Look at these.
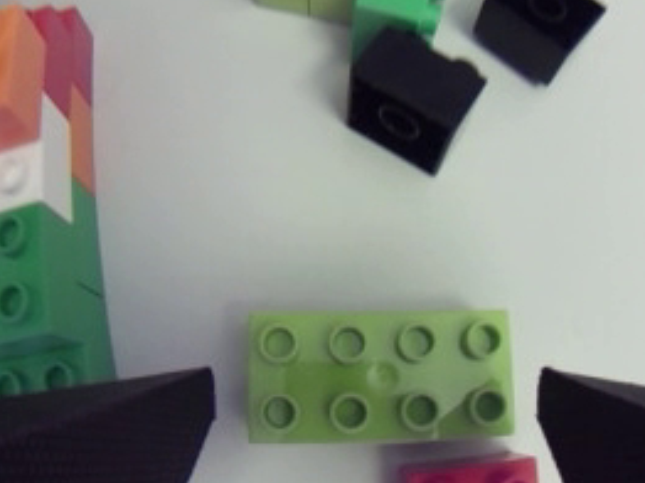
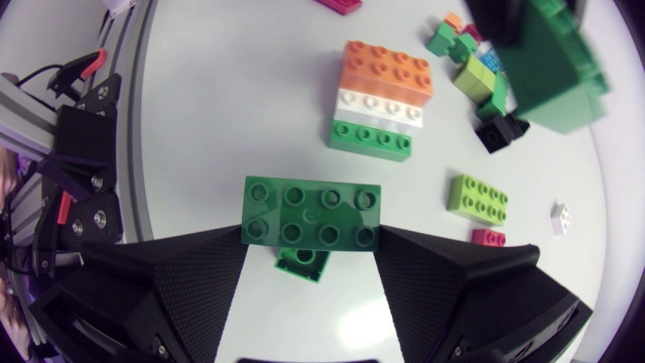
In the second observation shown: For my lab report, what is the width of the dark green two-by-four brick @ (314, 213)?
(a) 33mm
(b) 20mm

(a) 33mm

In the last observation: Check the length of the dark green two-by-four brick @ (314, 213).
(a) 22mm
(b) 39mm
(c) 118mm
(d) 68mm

(d) 68mm

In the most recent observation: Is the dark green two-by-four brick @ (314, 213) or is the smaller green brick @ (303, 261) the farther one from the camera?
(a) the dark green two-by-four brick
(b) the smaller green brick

(b) the smaller green brick

